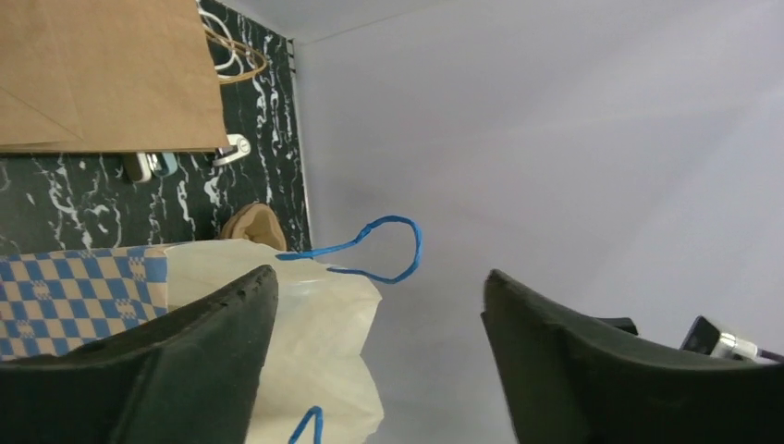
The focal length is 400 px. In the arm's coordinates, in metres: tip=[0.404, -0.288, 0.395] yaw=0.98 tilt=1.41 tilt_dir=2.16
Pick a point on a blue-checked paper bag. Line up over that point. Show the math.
Blue-checked paper bag: pixel (77, 295)
Going straight down, the gripper lands at: (126, 288)
Offset right in the picture ~ -0.001 m
Offset up in the picture ~ -0.003 m
Picture right, in the arm's axes = (cos(yaw), sin(yaw)) = (cos(0.98), sin(0.98)) = (0.557, 0.830)
Picture up, in the arm's axes = (-sin(yaw), cos(yaw)) = (-0.830, 0.557)
Move = offset right * picture right + offset up * picture up = -0.001 * (0.557, 0.830) + (-0.003) * (-0.830, 0.557) = (0.002, -0.003) m
New position = tip + move = (0.404, -0.288) + (0.002, -0.003) = (0.406, -0.291) m
Length of the move = sqrt(0.002**2 + (-0.003)**2) = 0.004 m
Lined up before the move (within 0.02 m)? 0.004 < 0.02, so yes
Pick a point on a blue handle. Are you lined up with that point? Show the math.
Blue handle: pixel (287, 256)
Going straight down, the gripper lands at: (126, 288)
Offset right in the picture ~ 0.103 m
Offset up in the picture ~ 0.034 m
Picture right, in the arm's axes = (cos(yaw), sin(yaw)) = (cos(0.98), sin(0.98)) = (0.557, 0.830)
Picture up, in the arm's axes = (-sin(yaw), cos(yaw)) = (-0.830, 0.557)
Move = offset right * picture right + offset up * picture up = 0.103 * (0.557, 0.830) + 0.034 * (-0.830, 0.557) = (0.029, 0.104) m
New position = tip + move = (0.404, -0.288) + (0.029, 0.104) = (0.433, -0.184) m
Length of the move = sqrt(0.029**2 + 0.104**2) = 0.108 m
Lined up (within 0.02 m)? 0.108 >= 0.02, so no
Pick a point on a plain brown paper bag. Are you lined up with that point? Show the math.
Plain brown paper bag: pixel (110, 88)
Going straight down, the gripper lands at: (126, 288)
Offset right in the picture ~ 0.077 m (as if seen from straight overhead; perspective puts the point's pixel left of the landing spot)
Offset up in the picture ~ 0.217 m
Picture right, in the arm's axes = (cos(yaw), sin(yaw)) = (cos(0.98), sin(0.98)) = (0.557, 0.830)
Picture up, in the arm's axes = (-sin(yaw), cos(yaw)) = (-0.830, 0.557)
Move = offset right * picture right + offset up * picture up = 0.077 * (0.557, 0.830) + 0.217 * (-0.830, 0.557) = (-0.137, 0.185) m
New position = tip + move = (0.404, -0.288) + (-0.137, 0.185) = (0.267, -0.103) m
Length of the move = sqrt((-0.137)**2 + 0.185**2) = 0.230 m
Lined up (within 0.02 m)? 0.230 >= 0.02, so no
